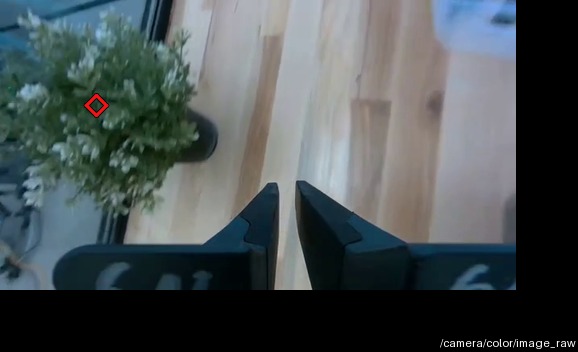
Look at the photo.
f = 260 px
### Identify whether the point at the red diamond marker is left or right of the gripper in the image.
My answer: left.

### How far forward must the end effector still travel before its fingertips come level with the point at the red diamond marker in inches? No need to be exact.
4 in in the pointing direction.

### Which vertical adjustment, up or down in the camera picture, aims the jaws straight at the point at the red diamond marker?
I'd say up.

